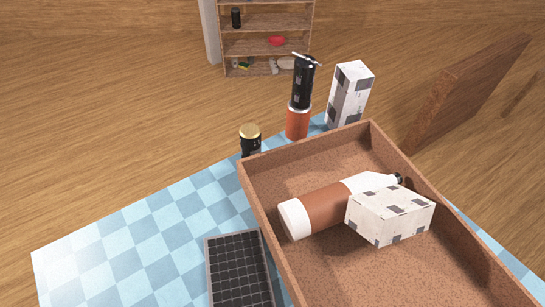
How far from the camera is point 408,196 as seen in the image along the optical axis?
63.7cm

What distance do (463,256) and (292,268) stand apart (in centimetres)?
38.3

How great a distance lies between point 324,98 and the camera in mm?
2426

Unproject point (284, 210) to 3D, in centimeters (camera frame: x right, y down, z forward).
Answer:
(2.5, 12.2, 63.8)

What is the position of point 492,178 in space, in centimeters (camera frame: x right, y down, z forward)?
(145.1, 16.2, 195.8)

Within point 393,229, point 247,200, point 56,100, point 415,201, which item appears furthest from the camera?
point 56,100

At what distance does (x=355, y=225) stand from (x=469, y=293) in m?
0.276

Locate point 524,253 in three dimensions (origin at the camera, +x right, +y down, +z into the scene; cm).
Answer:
(139.0, 54.8, 164.0)

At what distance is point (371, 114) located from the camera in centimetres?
232.3

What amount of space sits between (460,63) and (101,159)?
2.259 meters

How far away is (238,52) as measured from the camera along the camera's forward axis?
2437mm

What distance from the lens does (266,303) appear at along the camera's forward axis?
1.915 ft

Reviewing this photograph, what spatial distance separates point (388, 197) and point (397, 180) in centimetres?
11.8

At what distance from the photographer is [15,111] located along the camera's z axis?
7.406ft

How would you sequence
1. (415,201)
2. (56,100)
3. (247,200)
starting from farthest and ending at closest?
(56,100), (247,200), (415,201)

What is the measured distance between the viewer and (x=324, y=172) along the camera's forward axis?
80.3 cm

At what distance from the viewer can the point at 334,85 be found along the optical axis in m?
0.811

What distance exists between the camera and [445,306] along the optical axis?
0.599m

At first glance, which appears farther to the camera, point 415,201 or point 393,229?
point 415,201

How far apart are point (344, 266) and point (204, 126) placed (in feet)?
5.732

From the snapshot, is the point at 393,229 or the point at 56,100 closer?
the point at 393,229

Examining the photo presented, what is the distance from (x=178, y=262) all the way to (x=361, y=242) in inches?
16.11
